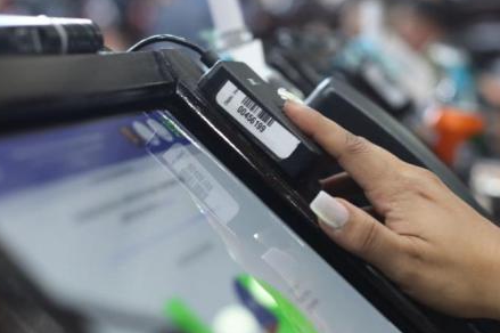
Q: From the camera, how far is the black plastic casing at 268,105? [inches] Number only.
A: 25.6
